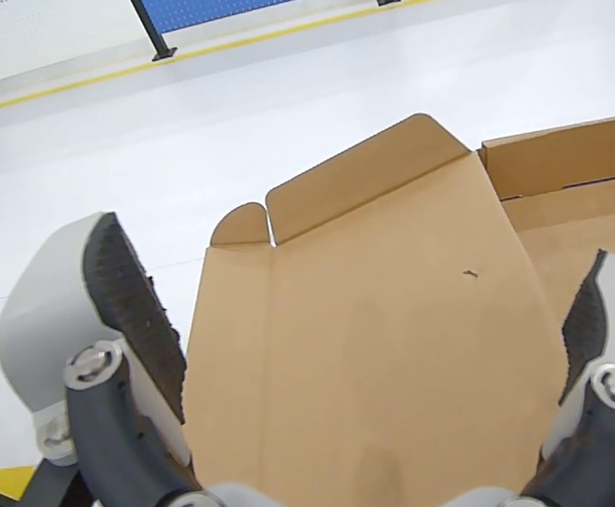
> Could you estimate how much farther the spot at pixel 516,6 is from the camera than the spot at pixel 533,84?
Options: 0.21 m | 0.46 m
0.46 m
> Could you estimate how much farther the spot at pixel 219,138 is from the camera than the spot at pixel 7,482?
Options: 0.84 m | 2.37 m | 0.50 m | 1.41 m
0.84 m
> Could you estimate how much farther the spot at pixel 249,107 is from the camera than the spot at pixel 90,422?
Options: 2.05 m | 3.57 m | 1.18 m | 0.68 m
2.05 m
